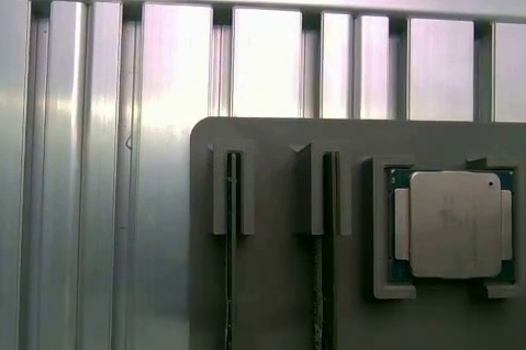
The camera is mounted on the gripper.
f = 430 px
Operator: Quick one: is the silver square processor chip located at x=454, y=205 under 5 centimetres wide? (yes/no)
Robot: Yes
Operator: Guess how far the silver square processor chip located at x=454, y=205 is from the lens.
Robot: 17.1 centimetres
